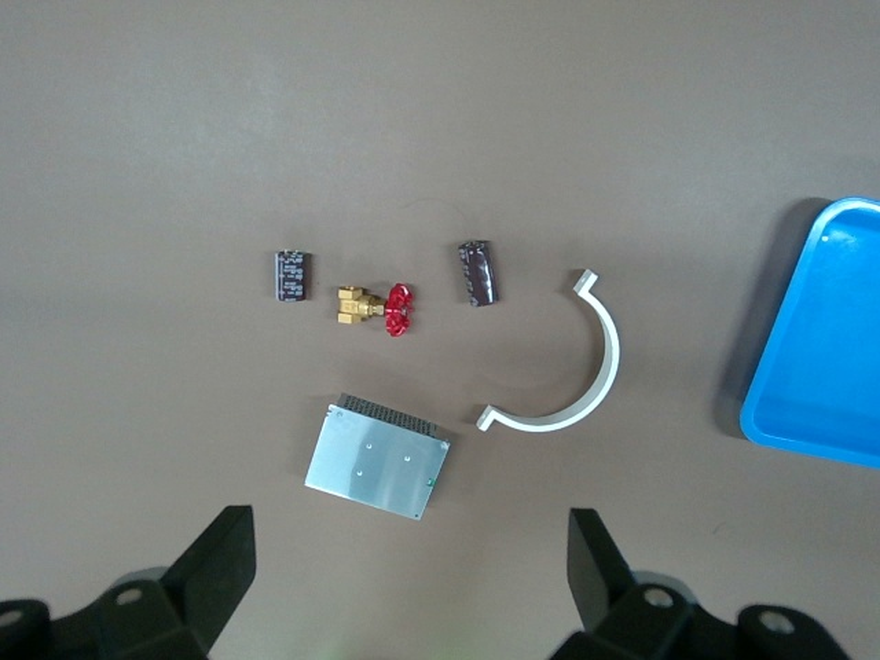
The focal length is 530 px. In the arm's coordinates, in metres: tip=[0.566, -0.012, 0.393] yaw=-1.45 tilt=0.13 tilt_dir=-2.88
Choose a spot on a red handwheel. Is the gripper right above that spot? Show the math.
Red handwheel: at (399, 308)
Going straight down, the gripper lands at: (426, 311)
Error right in the image: about -0.025 m
Error up in the image: about 0.011 m
Image right, in the arm's axes = (cos(yaw), sin(yaw)) = (cos(-1.45), sin(-1.45)) = (0.121, -0.993)
Image up, in the arm's axes = (-sin(yaw), cos(yaw)) = (0.993, 0.121)
Move = error right * image right + error up * image up = -0.025 * (0.121, -0.993) + 0.011 * (0.993, 0.121) = (0.008, 0.026) m
New position = tip + move = (0.566, -0.012) + (0.008, 0.026) = (0.574, 0.014) m
Distance to move = sqrt(0.008^2 + 0.026^2) = 0.027 m
Lined up (within 0.02 m)? 0.027 >= 0.02, so no
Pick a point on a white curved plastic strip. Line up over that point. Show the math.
White curved plastic strip: at (552, 422)
Going straight down, the gripper lands at: (426, 311)
Error right in the image: about 0.130 m
Error up in the image: about -0.118 m
Image right, in the arm's axes = (cos(yaw), sin(yaw)) = (cos(-1.45), sin(-1.45)) = (0.121, -0.993)
Image up, in the arm's axes = (-sin(yaw), cos(yaw)) = (0.993, 0.121)
Move = error right * image right + error up * image up = 0.130 * (0.121, -0.993) + (-0.118) * (0.993, 0.121) = (-0.101, -0.143) m
New position = tip + move = (0.566, -0.012) + (-0.101, -0.143) = (0.465, -0.155) m
Distance to move = sqrt((-0.101)^2 + (-0.143)^2) = 0.175 m
Lined up before the move (within 0.02 m)? 0.175 >= 0.02, so no
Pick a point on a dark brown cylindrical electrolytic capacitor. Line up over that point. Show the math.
Dark brown cylindrical electrolytic capacitor: at (481, 282)
Going straight down, the gripper lands at: (426, 311)
Error right in the image: about 0.055 m
Error up in the image: about 0.033 m
Image right, in the arm's axes = (cos(yaw), sin(yaw)) = (cos(-1.45), sin(-1.45)) = (0.121, -0.993)
Image up, in the arm's axes = (-sin(yaw), cos(yaw)) = (0.993, 0.121)
Move = error right * image right + error up * image up = 0.055 * (0.121, -0.993) + 0.033 * (0.993, 0.121) = (0.039, -0.051) m
New position = tip + move = (0.566, -0.012) + (0.039, -0.051) = (0.605, -0.063) m
Distance to move = sqrt(0.039^2 + (-0.051)^2) = 0.064 m
Lined up before the move (within 0.02 m)? 0.064 >= 0.02, so no
